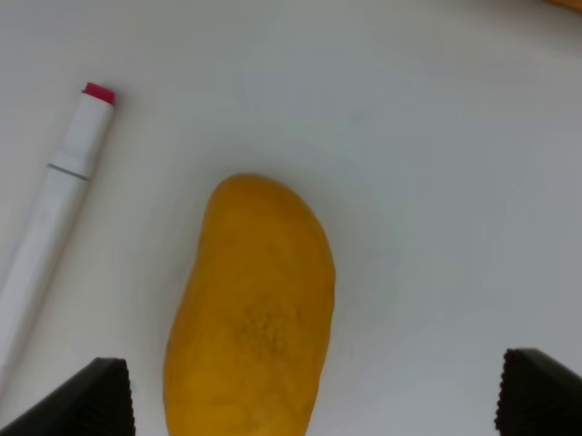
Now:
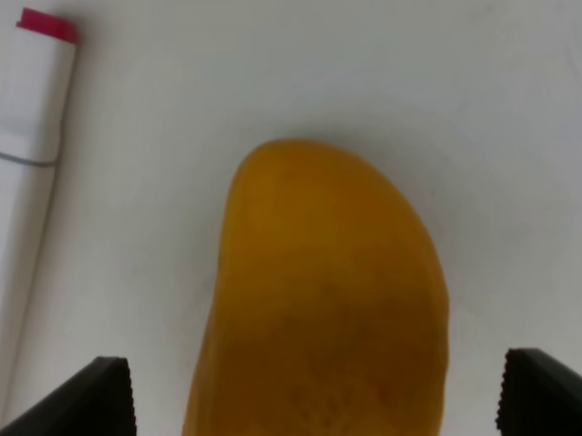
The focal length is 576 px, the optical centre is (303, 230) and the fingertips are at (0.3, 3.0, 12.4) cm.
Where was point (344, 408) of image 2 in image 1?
[276, 318]
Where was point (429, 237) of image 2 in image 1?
[325, 234]
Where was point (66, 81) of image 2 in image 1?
[106, 128]
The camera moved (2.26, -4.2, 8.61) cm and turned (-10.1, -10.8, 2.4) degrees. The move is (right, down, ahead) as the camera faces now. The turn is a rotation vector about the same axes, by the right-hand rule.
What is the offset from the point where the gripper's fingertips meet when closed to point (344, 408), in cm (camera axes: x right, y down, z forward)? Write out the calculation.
Same point in image 1: (276, 318)
Lens distortion: small
Corrected for the turn = (276, 318) rotated by (10.1, 10.8, -2.4) degrees = (387, 215)
Parallax in y = 215 − 408 = -193 px
Pixels from centre = 215 − 230 = -15 px
Depth = (focal length × move down − pixels from centre × move ahead) / parallax = (576 × (-4.2) − (-15) × 8.61) / (-193) = (-2419.2 − (-129.15)) / (-193) = -2290.05 / (-193) = 11.9 cm
Right of the camera = (x − centre x) × depth / focal length = (344 − 303) × 11.9 / 576 = 0.8 cm
Down from the camera = (y − centre y) × depth / focal length = (408 − 230) × 11.9 / 576 = 3.7 cm
From the fingertips = (right, down, depth) − fingertips = (0.8, 3.7, 11.9) − (0.3, 3.0, 12.4) = (0.5, 0.7, -0.5) cm
Between the fingers? yes
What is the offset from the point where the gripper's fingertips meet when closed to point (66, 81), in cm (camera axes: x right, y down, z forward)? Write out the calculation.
Same point in image 1: (106, 128)
Lens distortion: small
Corrected for the turn = (106, 128) rotated by (10.1, 10.8, -2.4) degrees = (209, 32)
Parallax in x = 209 − 66 = 143 px
Pixels from centre = 209 − 303 = -94 px
Depth = (focal length × move right − pixels from centre × move ahead) / parallax = (576 × 2.26 − (-94) × 8.61) / 143 = (1301.76 − (-809.34)) / 143 = 2111.1 / 143 = 14.8 cm
Right of the camera = (x − centre x) × depth / focal length = (66 − 303) × 14.8 / 576 = -6.1 cm
Down from the camera = (y − centre y) × depth / focal length = (81 − 230) × 14.8 / 576 = -3.8 cm
From the fingertips = (right, down, depth) − fingertips = (-6.1, -3.8, 14.8) − (0.3, 3.0, 12.4) = (-6.4, -6.8, 2.4) cm
Between the fingers? no
